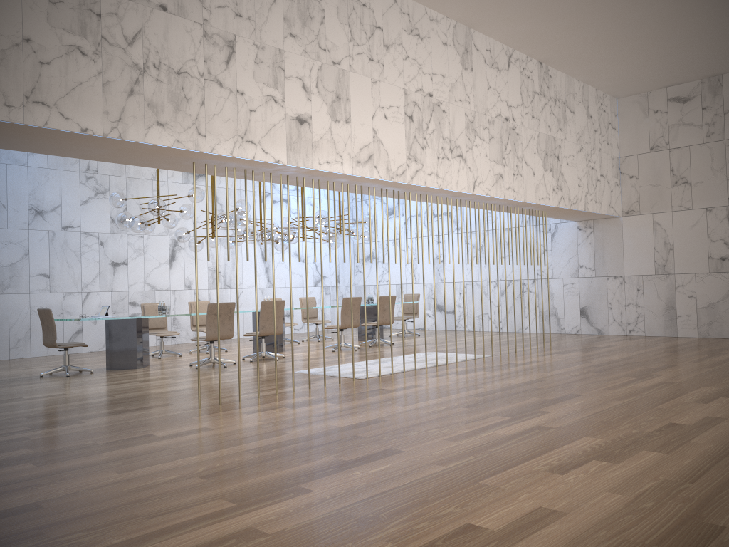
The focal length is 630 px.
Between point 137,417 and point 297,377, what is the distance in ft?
8.96

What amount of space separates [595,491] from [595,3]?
24.7ft

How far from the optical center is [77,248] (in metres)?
13.0

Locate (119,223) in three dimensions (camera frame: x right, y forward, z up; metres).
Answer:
(-3.90, 10.04, 0.79)

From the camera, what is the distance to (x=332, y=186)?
8.32 metres

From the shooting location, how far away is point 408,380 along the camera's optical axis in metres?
7.71

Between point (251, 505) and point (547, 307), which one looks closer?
point (251, 505)

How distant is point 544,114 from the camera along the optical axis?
1104cm

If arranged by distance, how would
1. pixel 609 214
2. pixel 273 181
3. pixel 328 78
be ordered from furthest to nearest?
1. pixel 609 214
2. pixel 273 181
3. pixel 328 78

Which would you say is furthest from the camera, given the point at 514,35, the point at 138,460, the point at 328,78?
the point at 514,35

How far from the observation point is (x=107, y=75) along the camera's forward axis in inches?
214

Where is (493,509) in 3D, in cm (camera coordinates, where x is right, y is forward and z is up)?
(65, 318, -119)

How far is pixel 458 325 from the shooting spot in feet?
53.2

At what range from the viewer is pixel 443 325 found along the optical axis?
1655cm

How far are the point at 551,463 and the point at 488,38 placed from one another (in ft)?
25.0

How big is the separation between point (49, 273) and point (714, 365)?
11.8m

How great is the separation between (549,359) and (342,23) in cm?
559

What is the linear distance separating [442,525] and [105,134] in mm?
4260

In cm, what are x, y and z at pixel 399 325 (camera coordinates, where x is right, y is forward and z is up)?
(98, 1758, -146)

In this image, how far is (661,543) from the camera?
271 cm

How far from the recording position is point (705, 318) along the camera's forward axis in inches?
480

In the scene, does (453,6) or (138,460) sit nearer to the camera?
(138,460)
